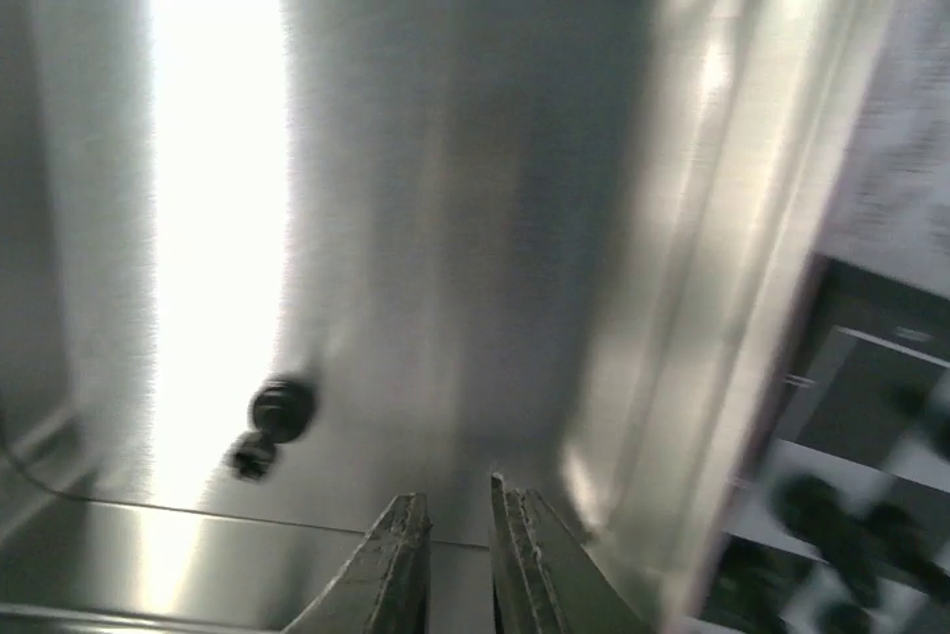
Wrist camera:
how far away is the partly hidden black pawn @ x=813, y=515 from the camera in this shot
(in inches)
About 6.0 inches.
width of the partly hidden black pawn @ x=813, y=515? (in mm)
About 14 millimetres.
